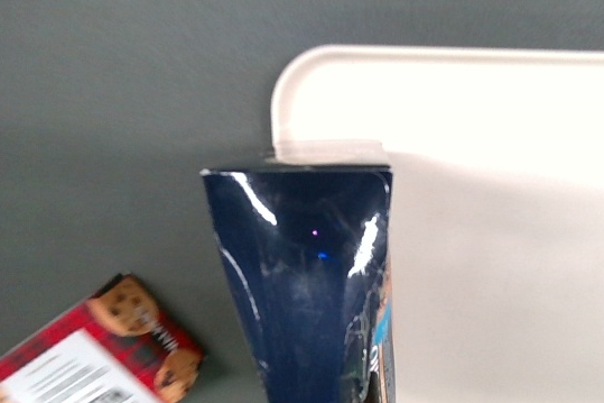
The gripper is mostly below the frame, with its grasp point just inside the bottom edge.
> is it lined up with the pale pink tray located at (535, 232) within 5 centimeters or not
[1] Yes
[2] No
2
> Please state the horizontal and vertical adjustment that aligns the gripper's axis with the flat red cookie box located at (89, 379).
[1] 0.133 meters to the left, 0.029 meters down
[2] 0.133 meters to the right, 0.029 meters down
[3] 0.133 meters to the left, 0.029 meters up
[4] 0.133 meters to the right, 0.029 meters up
1
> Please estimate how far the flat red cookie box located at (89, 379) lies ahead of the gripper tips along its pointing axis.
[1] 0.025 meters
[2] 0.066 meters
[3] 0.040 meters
2
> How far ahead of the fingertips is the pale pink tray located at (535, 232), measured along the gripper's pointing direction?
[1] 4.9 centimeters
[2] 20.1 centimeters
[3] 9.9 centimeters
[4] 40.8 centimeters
3
